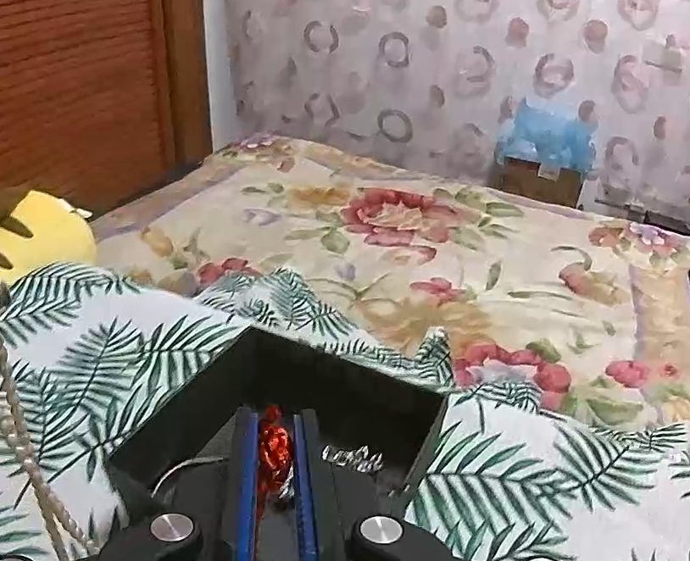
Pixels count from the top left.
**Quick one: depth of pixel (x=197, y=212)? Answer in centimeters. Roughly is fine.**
113 cm.

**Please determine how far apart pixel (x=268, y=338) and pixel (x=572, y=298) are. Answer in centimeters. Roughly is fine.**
82 cm.

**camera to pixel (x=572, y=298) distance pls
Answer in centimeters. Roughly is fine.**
96 cm.

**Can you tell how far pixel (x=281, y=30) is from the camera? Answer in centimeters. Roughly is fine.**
206 cm.

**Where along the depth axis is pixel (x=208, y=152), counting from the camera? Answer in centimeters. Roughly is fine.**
236 cm.

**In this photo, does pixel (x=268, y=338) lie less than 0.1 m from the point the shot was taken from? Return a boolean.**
False

